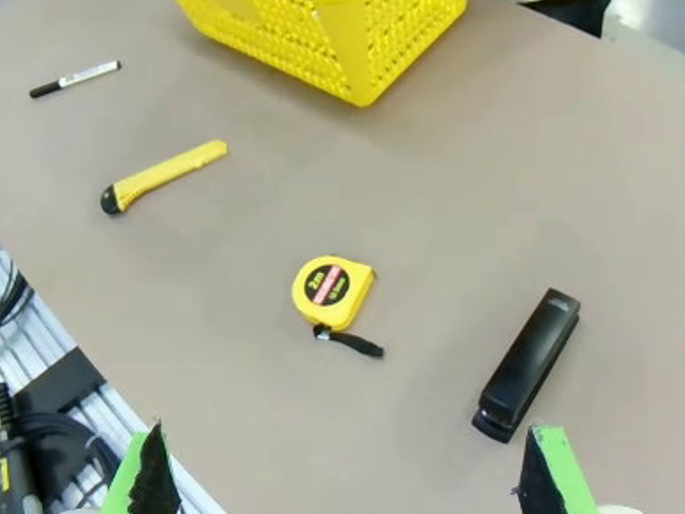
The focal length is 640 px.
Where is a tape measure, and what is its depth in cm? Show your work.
Position in the image: (330, 288)
Edge pixels: (330, 255), (340, 342)
Apparent span = sqrt((340 - 330)^2 + (342 - 255)^2) = 88 px
Actual span ≈ 7.4 cm
Distance from the camera = focal length * actual span / apparent span = 640 * 7.4 / 88 = 53.8 cm
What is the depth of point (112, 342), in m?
0.568
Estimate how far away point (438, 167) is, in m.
0.594
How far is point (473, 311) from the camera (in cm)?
51.5
